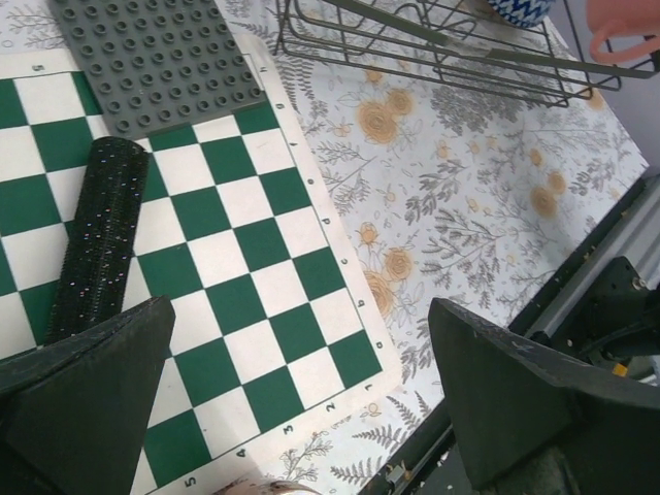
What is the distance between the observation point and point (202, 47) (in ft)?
1.185

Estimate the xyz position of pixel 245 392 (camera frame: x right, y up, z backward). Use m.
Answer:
(-0.060, -0.103, -0.310)

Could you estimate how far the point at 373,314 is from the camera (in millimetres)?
375

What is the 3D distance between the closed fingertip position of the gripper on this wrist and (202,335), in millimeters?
183

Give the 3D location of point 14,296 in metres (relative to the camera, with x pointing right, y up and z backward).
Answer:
(-0.197, -0.031, -0.263)

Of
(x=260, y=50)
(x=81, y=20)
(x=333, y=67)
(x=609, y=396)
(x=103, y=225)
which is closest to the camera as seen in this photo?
(x=609, y=396)

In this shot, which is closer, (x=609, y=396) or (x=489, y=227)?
(x=609, y=396)

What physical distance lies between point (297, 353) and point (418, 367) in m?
0.111

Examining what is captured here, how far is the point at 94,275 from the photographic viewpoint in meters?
0.255

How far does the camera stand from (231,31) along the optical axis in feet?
1.279

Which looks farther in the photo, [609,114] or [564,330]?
[609,114]

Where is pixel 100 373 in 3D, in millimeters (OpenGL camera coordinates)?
(-51, -28, -95)

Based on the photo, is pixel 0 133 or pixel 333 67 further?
pixel 333 67

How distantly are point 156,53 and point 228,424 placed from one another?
28.4 cm

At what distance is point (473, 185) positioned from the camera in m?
0.470

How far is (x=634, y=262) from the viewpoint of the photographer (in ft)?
1.812

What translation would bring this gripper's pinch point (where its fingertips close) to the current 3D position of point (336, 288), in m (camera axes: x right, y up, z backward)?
(0.016, -0.013, -0.217)

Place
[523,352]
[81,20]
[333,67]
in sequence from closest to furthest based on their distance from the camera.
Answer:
[523,352] → [81,20] → [333,67]

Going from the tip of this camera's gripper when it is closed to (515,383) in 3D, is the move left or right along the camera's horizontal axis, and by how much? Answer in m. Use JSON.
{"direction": "right", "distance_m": 0.048}

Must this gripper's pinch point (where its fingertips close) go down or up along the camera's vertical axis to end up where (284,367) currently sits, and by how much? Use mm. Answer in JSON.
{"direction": "down", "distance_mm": 69}

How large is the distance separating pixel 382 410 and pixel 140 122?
28.9 cm

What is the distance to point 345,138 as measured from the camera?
1.356 feet

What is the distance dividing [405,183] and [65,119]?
0.291 m

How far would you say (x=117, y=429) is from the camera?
0.338 feet

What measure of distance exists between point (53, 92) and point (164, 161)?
90 mm

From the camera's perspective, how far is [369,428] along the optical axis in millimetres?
346

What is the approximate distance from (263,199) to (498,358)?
0.926 feet
